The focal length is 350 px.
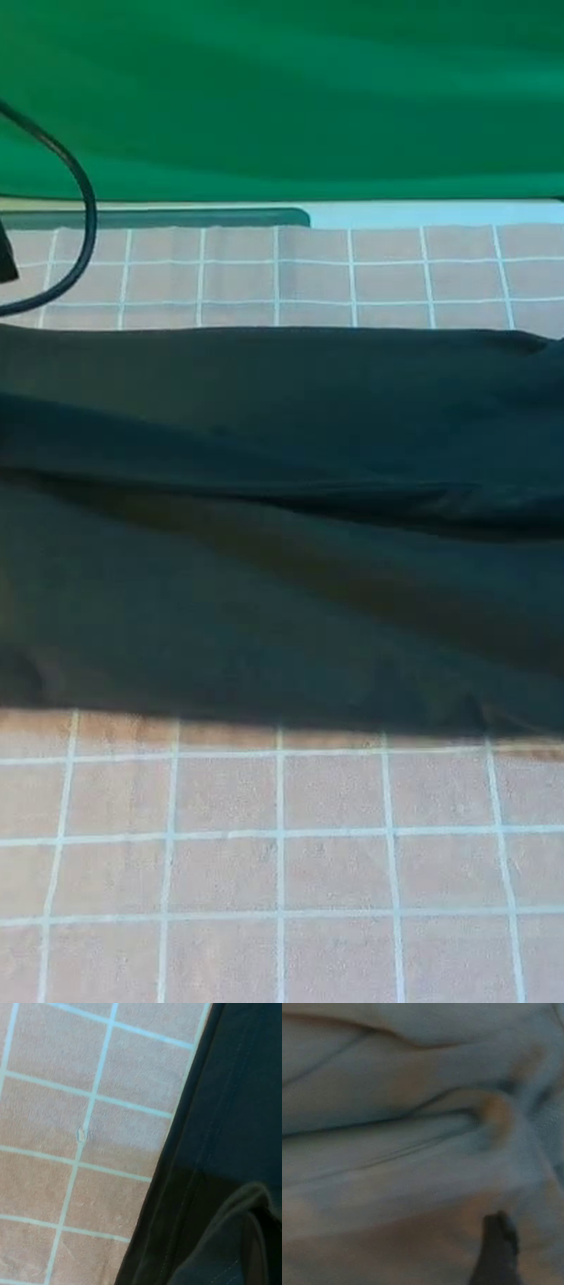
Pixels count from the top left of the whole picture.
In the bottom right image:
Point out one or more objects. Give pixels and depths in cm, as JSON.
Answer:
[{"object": "shirt", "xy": [382, 1140], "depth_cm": 17.8}]

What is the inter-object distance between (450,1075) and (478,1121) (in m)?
0.028

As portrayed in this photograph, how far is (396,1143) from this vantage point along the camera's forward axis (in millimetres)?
179

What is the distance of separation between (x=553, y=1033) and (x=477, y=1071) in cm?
4.1

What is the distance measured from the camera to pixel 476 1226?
0.626ft

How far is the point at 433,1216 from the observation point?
7.32 inches

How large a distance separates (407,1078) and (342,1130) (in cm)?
4.2

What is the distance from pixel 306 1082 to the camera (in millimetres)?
171

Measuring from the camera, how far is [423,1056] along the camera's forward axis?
0.562ft

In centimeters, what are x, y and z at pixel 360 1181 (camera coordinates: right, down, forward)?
(-3.1, 1.9, 18.0)

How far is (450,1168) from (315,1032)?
0.090 meters

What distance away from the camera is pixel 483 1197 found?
0.183 meters

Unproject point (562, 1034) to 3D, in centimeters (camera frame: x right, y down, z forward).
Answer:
(6.8, -5.3, 17.1)

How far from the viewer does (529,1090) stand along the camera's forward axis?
0.594 feet

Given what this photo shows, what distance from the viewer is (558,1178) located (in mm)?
192
